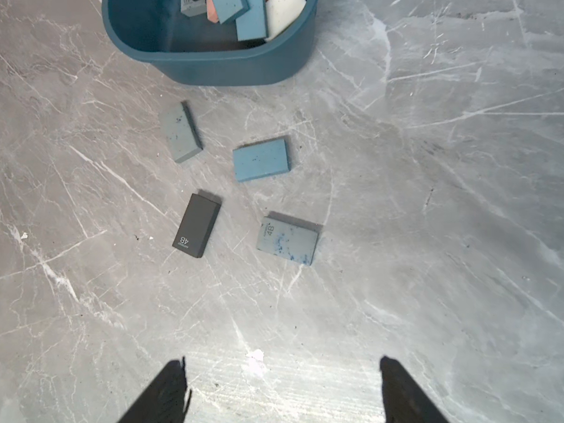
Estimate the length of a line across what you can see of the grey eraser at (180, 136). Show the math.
Actual span ≈ 4.6 cm
Edges: (170, 108), (189, 158)
Span in pixels = √((189 − 170)² + (158 − 108)²) = 53 px
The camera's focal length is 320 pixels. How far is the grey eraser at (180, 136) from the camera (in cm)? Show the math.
Depth = focal length × actual span / span in pixels = 320 × 4.6 / 53 = 27.8 cm
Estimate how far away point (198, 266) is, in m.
0.264
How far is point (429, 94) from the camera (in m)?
0.245
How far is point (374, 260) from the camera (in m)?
0.237
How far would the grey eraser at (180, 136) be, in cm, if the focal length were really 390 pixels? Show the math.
Depth = focal length × actual span / span in pixels = 390 × 4.6 / 53 = 33.8 cm
